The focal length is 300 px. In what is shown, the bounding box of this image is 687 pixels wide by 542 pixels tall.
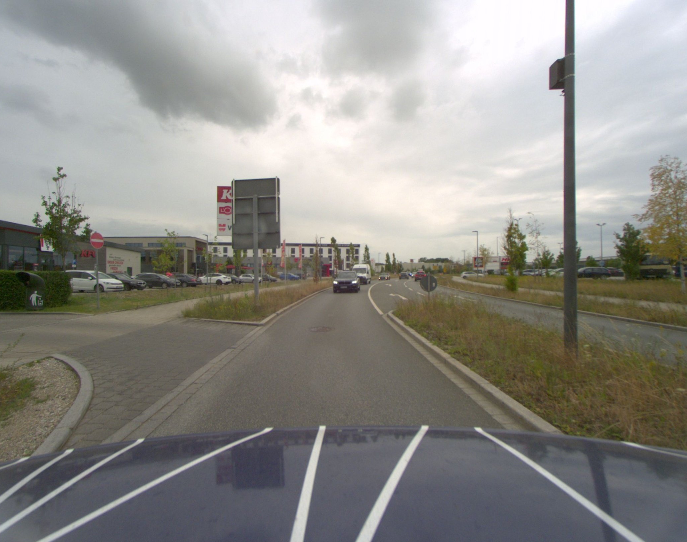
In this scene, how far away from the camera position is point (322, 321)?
993cm

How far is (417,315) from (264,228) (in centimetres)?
905

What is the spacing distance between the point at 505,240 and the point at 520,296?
4213 mm

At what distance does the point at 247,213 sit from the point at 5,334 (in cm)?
979

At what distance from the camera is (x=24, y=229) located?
3072 cm

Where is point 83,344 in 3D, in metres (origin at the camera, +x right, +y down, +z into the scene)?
(-5.87, 1.65, 6.39)

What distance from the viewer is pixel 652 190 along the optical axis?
55.5 feet

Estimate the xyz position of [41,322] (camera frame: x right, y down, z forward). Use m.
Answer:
(-9.30, 1.59, 8.65)

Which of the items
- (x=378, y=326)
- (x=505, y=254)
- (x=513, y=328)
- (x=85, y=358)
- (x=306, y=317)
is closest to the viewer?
(x=85, y=358)

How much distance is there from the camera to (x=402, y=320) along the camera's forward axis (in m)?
8.70

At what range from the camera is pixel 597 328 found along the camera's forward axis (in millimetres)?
9498

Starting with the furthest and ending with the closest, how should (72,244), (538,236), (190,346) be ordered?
(538,236), (72,244), (190,346)

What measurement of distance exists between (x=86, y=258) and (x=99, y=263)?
230cm

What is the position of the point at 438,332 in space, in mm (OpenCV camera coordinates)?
(2298, 1507, 7565)

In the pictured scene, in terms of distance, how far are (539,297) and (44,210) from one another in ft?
80.6

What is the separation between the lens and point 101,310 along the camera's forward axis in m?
11.3

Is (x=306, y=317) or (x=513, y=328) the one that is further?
(x=306, y=317)

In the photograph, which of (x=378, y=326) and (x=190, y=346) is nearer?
(x=190, y=346)

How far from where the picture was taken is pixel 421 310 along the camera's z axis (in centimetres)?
881

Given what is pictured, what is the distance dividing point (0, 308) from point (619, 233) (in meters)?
39.5

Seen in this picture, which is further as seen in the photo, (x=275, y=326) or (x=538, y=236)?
(x=538, y=236)

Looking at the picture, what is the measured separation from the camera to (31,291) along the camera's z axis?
974 cm

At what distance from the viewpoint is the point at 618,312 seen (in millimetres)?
10846
